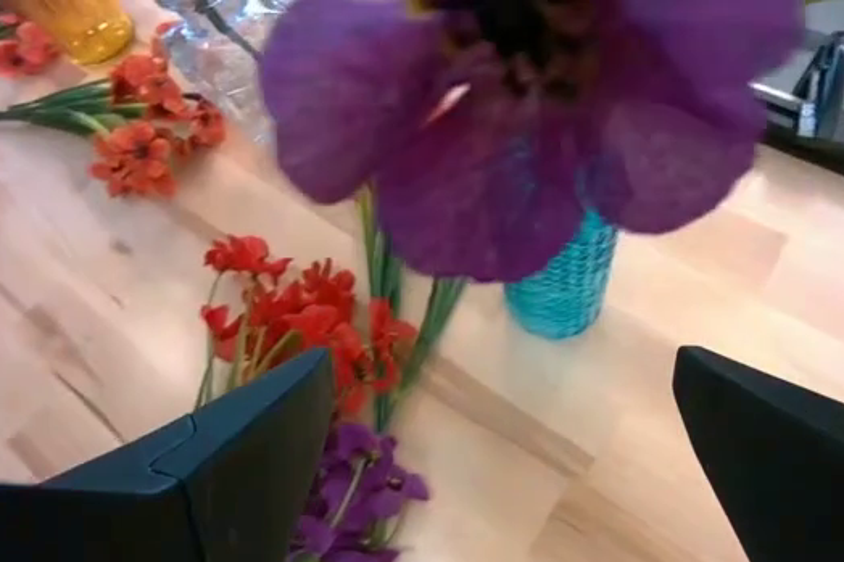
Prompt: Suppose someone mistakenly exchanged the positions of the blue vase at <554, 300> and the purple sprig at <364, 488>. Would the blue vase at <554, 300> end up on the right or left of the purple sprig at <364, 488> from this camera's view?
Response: left

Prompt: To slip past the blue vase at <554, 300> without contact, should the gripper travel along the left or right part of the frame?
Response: left

